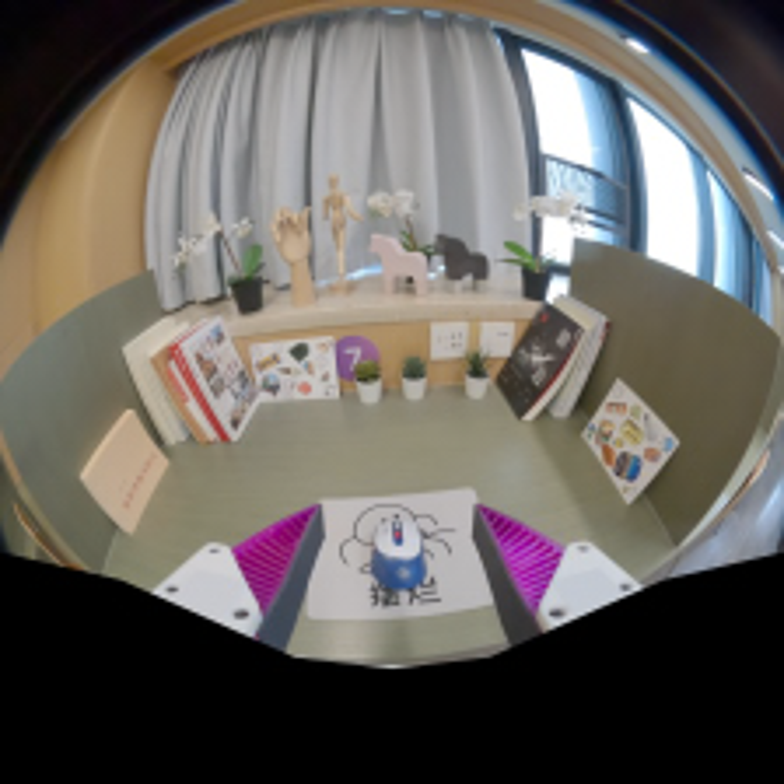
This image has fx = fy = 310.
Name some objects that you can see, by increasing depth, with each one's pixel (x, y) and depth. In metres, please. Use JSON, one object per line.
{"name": "blue and white computer mouse", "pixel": [397, 558], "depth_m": 0.336}
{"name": "white mouse pad", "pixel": [341, 586], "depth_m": 0.340}
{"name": "sticker sheet", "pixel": [624, 432], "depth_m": 0.451}
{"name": "white orchid plant", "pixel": [561, 204], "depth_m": 0.494}
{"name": "book", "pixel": [593, 323], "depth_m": 0.507}
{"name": "book", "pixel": [208, 358], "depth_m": 0.552}
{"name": "wooden mannequin figure", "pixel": [288, 229], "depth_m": 0.600}
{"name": "book", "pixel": [544, 355], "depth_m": 0.605}
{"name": "white orchid plant", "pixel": [250, 264], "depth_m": 0.658}
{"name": "wooden mannequin figure", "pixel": [334, 204], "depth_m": 0.675}
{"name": "small potted plant", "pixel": [477, 379], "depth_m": 0.676}
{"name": "pink horse figurine", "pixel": [397, 264], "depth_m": 0.682}
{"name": "white orchid plant", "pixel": [404, 204], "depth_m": 0.686}
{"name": "black horse figurine", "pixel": [460, 264], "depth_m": 0.688}
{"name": "small potted plant", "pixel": [369, 376], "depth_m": 0.695}
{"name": "purple round sign", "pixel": [351, 348], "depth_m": 0.697}
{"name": "small potted plant", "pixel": [414, 372], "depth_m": 0.698}
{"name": "sticker sheet", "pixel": [302, 369], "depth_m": 0.703}

